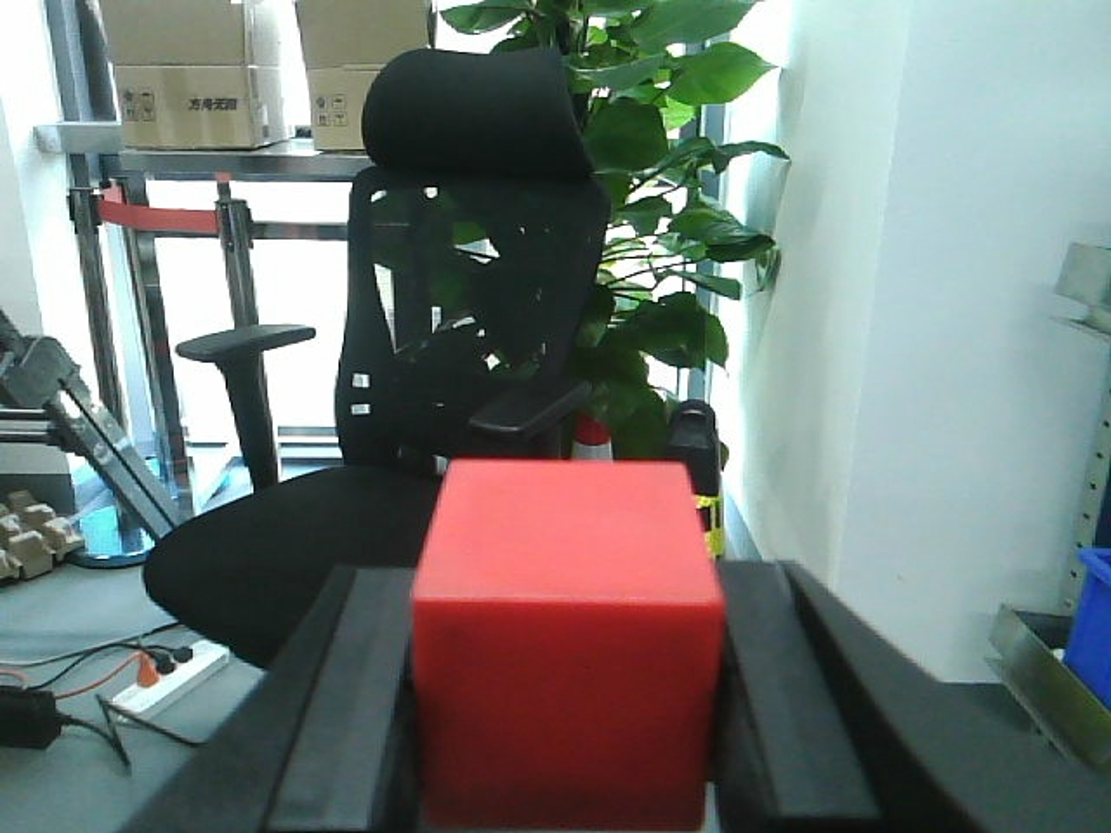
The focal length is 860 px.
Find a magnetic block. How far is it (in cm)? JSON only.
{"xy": [566, 642], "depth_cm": 8.3}
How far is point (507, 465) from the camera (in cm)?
10.6
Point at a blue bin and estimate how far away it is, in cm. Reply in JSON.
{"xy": [1096, 609], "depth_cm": 113.1}
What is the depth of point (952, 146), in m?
1.187
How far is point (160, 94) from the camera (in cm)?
169.7
